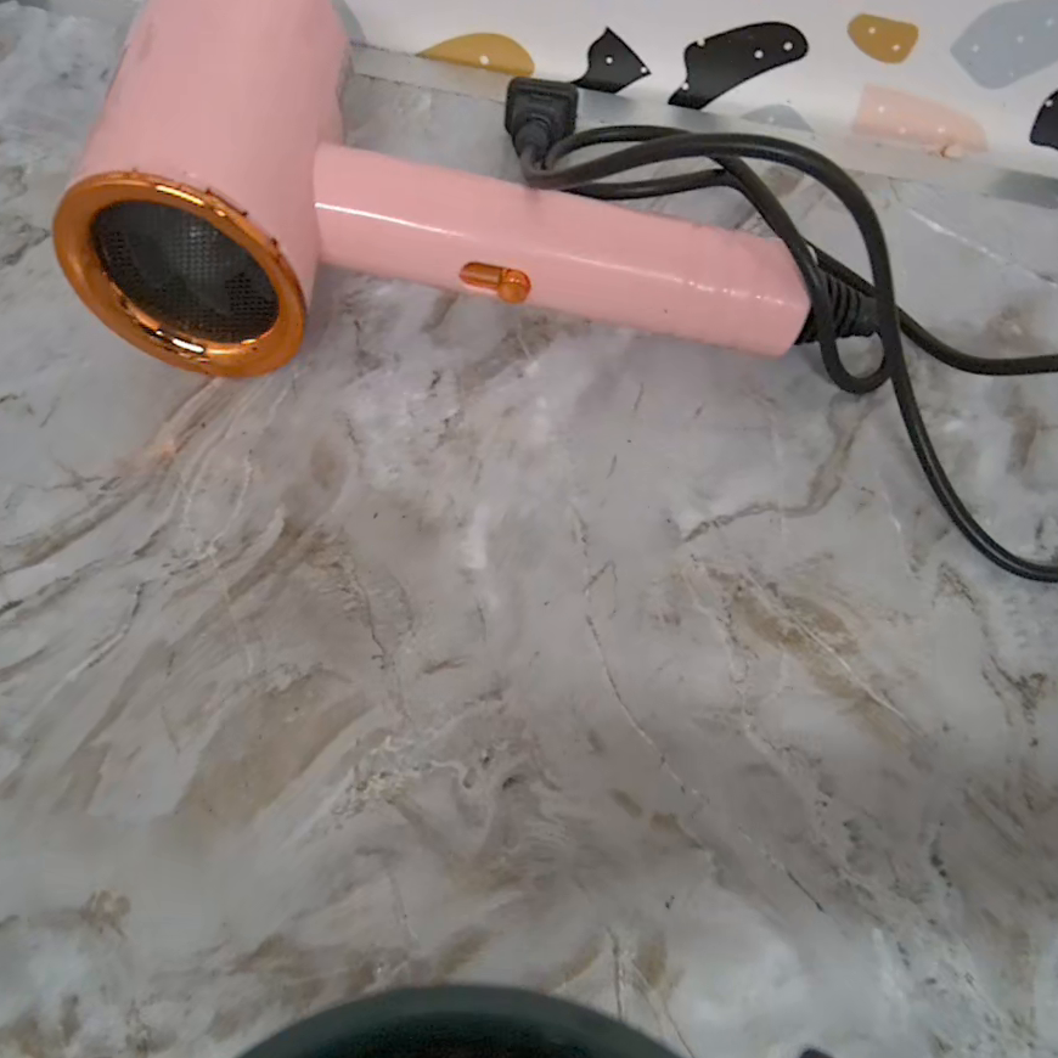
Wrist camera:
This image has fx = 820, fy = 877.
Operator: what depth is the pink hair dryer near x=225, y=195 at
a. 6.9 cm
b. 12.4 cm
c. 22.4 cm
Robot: c
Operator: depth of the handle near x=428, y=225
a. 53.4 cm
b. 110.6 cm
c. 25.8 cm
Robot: c
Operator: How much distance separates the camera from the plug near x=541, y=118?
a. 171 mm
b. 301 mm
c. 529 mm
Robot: b
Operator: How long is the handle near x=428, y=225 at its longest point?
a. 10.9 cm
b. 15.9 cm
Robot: b
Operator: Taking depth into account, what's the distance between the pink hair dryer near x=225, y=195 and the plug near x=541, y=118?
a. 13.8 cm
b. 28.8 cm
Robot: a
